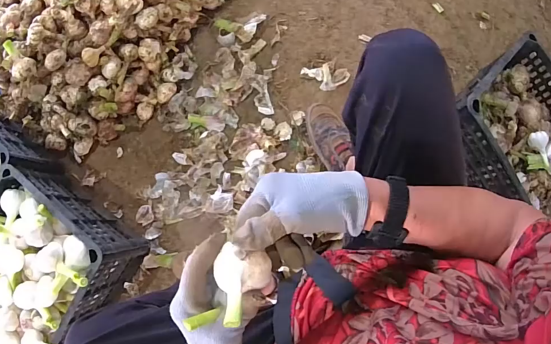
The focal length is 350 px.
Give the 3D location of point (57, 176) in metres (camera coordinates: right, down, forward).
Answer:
(-0.497, 0.008, 0.693)

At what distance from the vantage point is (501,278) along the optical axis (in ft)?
0.86

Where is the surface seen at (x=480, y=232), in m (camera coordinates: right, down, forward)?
(0.200, 0.055, 0.289)

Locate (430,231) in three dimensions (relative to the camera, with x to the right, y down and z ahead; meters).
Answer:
(0.146, 0.053, 0.300)

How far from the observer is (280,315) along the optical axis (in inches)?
17.28

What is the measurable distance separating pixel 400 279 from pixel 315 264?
0.16m

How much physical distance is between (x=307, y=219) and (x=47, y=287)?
0.46 m

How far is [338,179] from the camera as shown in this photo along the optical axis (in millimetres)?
293

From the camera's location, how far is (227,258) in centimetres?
29.3

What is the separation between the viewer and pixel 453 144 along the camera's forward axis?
1.117 feet

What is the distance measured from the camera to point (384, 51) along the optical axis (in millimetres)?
339

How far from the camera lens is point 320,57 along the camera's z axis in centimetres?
77.9

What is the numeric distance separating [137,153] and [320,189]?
580mm

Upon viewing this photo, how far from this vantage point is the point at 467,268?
27.8 cm

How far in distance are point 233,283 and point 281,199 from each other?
3.21 inches

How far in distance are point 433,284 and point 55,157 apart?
0.84 meters

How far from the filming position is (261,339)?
42.6 centimetres
